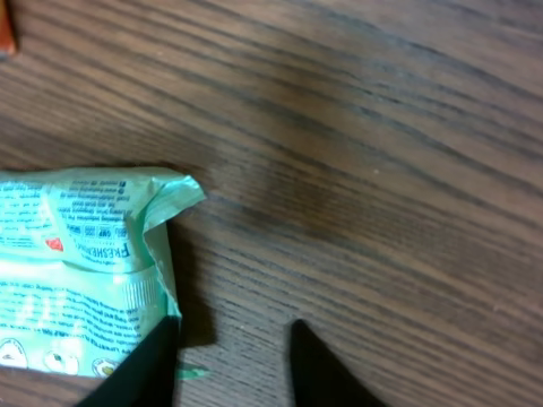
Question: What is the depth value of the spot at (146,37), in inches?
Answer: Depth: 4.4 inches.

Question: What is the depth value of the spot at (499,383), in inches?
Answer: Depth: 5.2 inches.

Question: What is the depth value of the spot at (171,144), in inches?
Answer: Depth: 4.7 inches.

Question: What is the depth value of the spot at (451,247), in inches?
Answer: Depth: 4.8 inches.

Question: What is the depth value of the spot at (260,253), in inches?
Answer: Depth: 5.0 inches.

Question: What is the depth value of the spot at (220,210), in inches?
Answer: Depth: 4.9 inches.

